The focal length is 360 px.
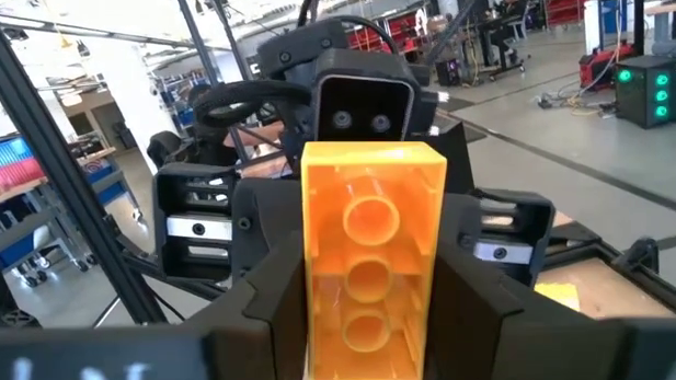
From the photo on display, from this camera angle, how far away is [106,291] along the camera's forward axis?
2869 millimetres

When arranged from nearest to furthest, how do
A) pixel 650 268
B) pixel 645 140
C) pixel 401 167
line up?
pixel 401 167
pixel 650 268
pixel 645 140

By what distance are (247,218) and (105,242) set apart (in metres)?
0.47

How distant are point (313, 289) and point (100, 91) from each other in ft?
17.72

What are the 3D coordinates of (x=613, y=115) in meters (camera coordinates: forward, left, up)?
(3.293, -2.562, 0.694)

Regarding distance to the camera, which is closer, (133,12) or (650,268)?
(650,268)

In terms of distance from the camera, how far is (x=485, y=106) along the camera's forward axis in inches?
187.85

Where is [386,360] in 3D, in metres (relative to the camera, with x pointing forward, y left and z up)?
(0.090, -0.012, -0.044)

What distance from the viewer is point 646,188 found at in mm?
2116

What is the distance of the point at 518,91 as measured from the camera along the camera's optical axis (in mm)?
5030

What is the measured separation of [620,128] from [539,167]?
919mm

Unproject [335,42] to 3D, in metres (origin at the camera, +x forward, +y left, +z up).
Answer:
(0.213, 0.001, 0.090)

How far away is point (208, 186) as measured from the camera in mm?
169

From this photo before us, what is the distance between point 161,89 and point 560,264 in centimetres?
510.4

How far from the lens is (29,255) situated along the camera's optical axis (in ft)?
9.86

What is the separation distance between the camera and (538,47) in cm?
600.8

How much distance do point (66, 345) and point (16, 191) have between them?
3.79 metres

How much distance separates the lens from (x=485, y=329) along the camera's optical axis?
67 mm

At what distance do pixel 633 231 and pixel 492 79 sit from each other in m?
4.52

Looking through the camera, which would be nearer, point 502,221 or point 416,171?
point 416,171

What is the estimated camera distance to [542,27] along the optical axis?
5835 millimetres

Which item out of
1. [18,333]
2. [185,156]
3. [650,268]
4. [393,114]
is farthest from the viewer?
[185,156]

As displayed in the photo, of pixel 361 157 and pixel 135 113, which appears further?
pixel 135 113
